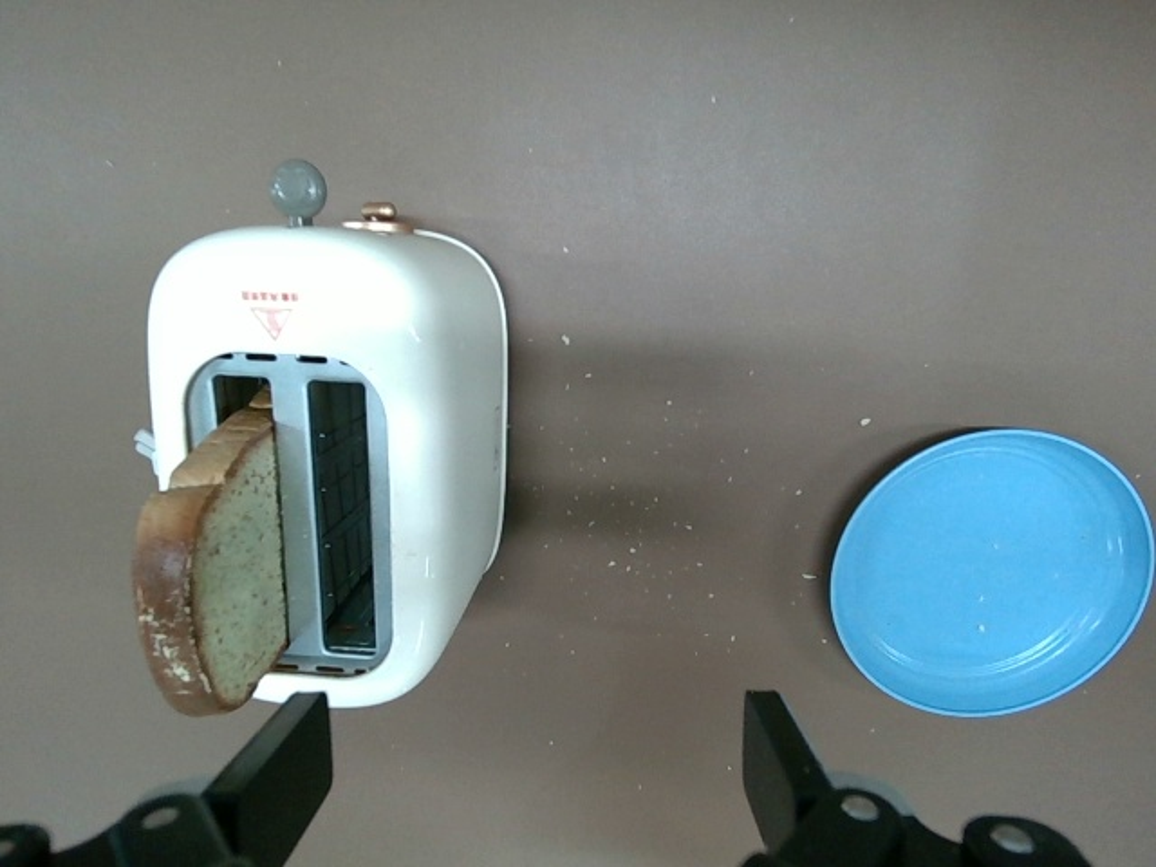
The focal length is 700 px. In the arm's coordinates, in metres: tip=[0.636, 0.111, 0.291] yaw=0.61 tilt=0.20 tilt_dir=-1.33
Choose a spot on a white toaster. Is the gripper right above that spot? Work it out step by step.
White toaster: at (416, 454)
Going straight down, the gripper lands at: (602, 410)
Error right in the image ~ -0.071 m
Error up in the image ~ 0.019 m, ignoring height (the point only appears below the landing spot because of the viewpoint)
Image right, in the arm's axes = (cos(yaw), sin(yaw)) = (cos(0.61), sin(0.61)) = (0.820, 0.573)
Image up, in the arm's axes = (-sin(yaw), cos(yaw)) = (-0.573, 0.820)
Move = error right * image right + error up * image up = -0.071 * (0.820, 0.573) + 0.019 * (-0.573, 0.820) = (-0.069, -0.025) m
Target = tip + move = (0.636, 0.111) + (-0.069, -0.025) = (0.567, 0.086) m
Distance to move = sqrt((-0.069)**2 + (-0.025)**2) = 0.073 m
Lined up (within 0.02 m)? 0.073 >= 0.02, so no
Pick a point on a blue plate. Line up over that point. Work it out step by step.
Blue plate: at (994, 569)
Going straight down, the gripper lands at: (602, 410)
Error right in the image ~ 0.256 m
Error up in the image ~ -0.108 m
Image right, in the arm's axes = (cos(yaw), sin(yaw)) = (cos(0.61), sin(0.61)) = (0.820, 0.573)
Image up, in the arm's axes = (-sin(yaw), cos(yaw)) = (-0.573, 0.820)
Move = error right * image right + error up * image up = 0.256 * (0.820, 0.573) + (-0.108) * (-0.573, 0.820) = (0.272, 0.058) m
Target = tip + move = (0.636, 0.111) + (0.272, 0.058) = (0.908, 0.169) m
Distance to move = sqrt(0.272**2 + 0.058**2) = 0.278 m
Lined up before the move (within 0.02 m)? 0.278 >= 0.02, so no
